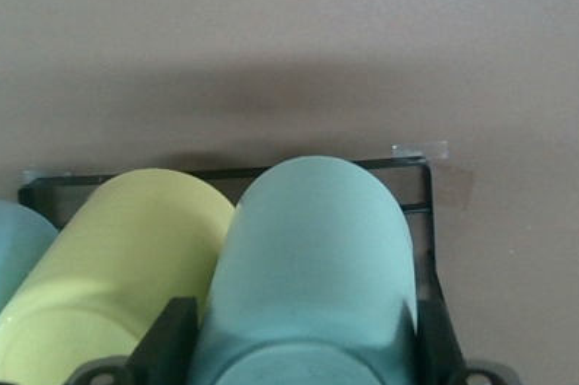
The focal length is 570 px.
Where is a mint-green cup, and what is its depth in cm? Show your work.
Pixel: (308, 280)
Edges: (206, 312), (417, 312)
Size in pixels = 417 - 206 = 211 px
Real size ≈ 5.5 cm
Depth = focal length × real size / size in pixels = 570 × 5.5 / 211 = 14.9 cm
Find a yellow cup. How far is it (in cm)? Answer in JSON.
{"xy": [111, 280], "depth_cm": 16.8}
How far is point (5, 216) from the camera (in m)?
0.215
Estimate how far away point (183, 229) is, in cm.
20.2
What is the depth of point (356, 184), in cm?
18.5
